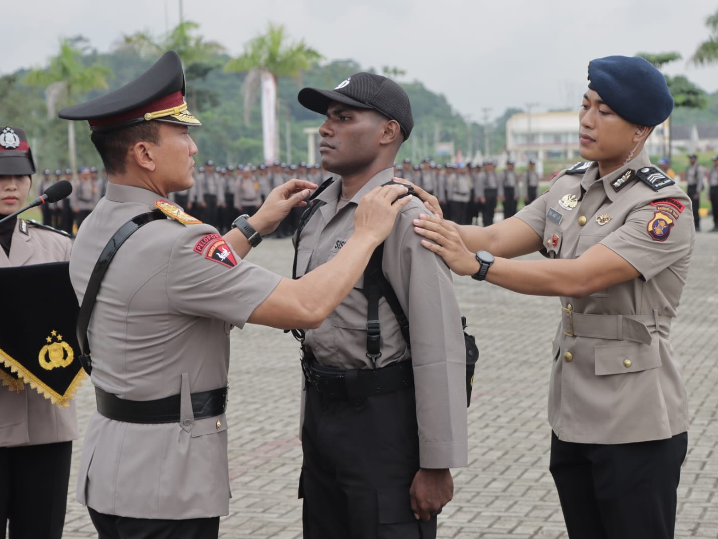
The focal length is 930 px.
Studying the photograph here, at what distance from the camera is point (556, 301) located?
502 inches

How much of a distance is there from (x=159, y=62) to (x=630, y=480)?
1.88 m

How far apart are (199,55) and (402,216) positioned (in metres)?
34.6

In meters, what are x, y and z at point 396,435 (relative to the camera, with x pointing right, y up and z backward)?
(0.11, -0.48, -2.73)

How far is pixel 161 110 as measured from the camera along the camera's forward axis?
99.7 inches

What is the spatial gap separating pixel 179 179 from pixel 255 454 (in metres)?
3.46

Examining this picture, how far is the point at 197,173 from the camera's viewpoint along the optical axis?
2778 cm

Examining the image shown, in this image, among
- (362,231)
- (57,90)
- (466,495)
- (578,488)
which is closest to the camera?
(362,231)

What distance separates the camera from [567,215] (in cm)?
311

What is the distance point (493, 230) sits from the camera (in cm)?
329

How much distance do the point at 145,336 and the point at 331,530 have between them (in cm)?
87

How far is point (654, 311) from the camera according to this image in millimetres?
2876

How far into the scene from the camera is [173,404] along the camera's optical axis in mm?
2519

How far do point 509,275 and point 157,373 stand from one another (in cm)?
108

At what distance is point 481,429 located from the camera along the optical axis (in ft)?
20.7

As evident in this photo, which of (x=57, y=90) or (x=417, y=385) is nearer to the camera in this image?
(x=417, y=385)

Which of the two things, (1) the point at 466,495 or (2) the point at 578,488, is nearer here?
(2) the point at 578,488

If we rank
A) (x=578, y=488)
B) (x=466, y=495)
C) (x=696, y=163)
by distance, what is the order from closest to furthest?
(x=578, y=488) < (x=466, y=495) < (x=696, y=163)

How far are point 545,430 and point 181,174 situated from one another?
166 inches

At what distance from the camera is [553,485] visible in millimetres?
5160

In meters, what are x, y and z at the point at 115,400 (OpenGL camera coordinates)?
(-0.67, -0.36, -2.57)

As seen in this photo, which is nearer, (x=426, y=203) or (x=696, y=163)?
(x=426, y=203)

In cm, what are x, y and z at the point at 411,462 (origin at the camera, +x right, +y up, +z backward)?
(15, -57, -274)
